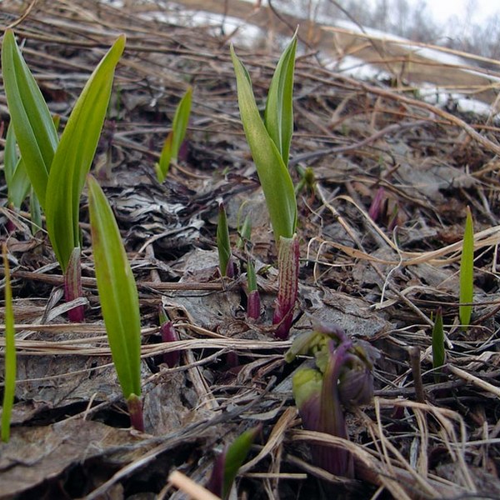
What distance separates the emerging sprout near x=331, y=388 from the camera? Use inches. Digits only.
11.5
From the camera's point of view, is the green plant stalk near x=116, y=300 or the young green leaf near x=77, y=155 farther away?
young green leaf
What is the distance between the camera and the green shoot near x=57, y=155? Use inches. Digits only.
13.0
